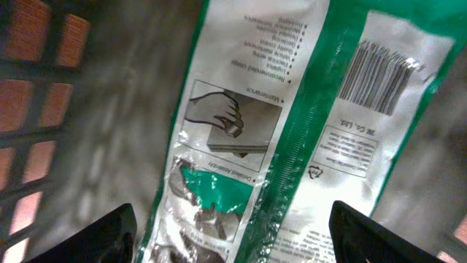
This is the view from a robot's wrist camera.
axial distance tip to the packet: 2.0 in
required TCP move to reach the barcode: 3.1 in to the right, 1.8 in up, 2.3 in forward
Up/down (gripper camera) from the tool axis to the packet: up
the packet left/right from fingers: 1.4 in to the right
